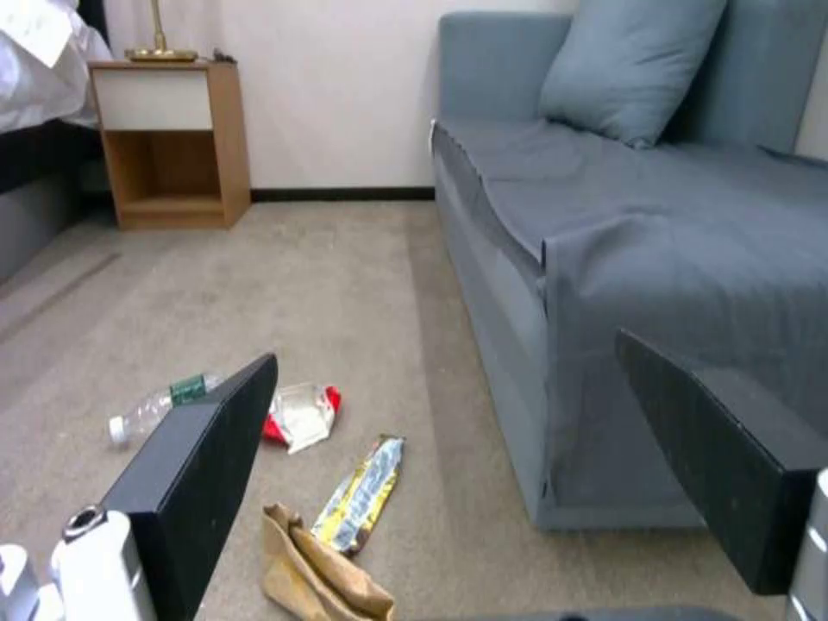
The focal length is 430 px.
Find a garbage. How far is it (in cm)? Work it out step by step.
Location: (346, 520)
Endpoints: (344, 479), (384, 502)
Size in the image = sqrt((384 - 344)^2 + (502 - 479)^2) = 46 px
Real size ≈ 6.7 cm
Depth = focal length * real size / size in the image = 430 * 6.7 / 46 = 62.6 cm
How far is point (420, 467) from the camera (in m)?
0.67
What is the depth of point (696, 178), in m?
0.75
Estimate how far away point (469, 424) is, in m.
0.75
